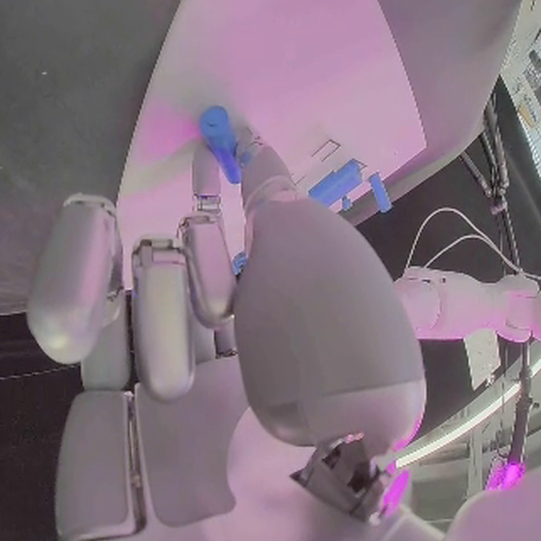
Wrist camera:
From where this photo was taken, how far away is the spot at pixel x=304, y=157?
16.7 centimetres
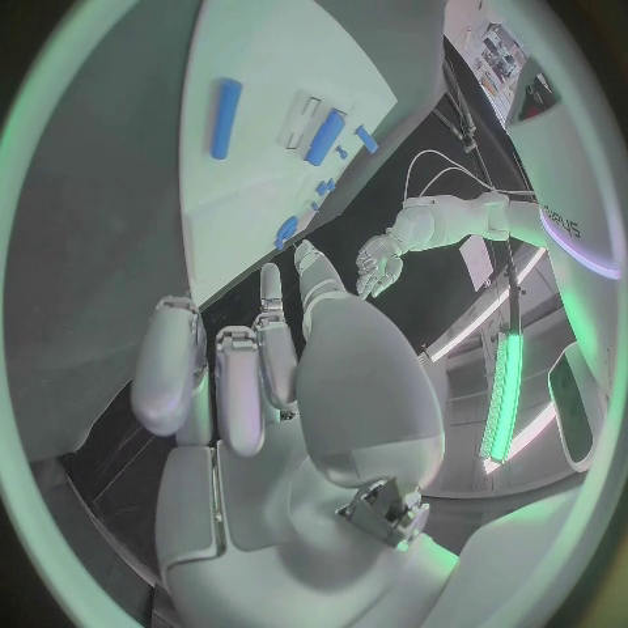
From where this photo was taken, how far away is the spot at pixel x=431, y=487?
177.8 centimetres
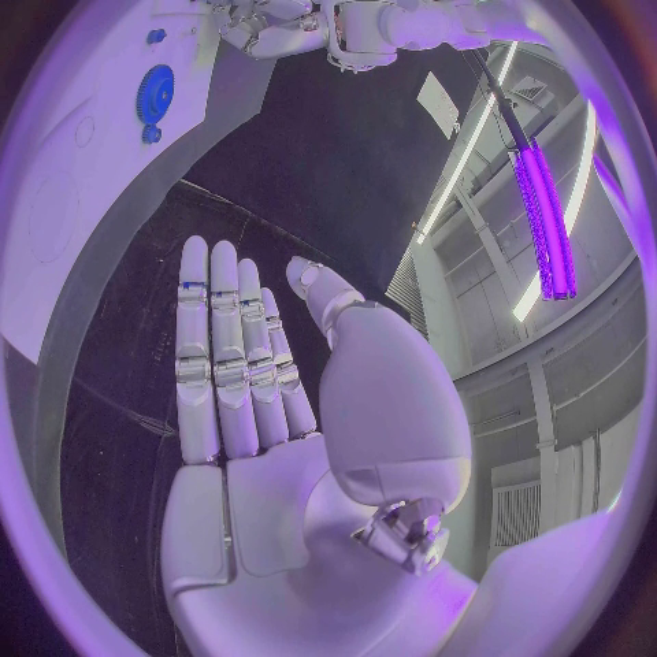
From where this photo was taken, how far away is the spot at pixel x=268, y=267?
80.1 centimetres
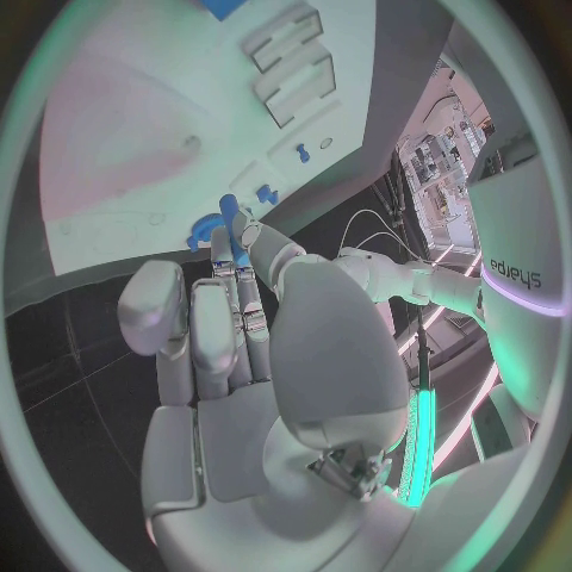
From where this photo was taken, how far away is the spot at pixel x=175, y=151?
10.9 centimetres
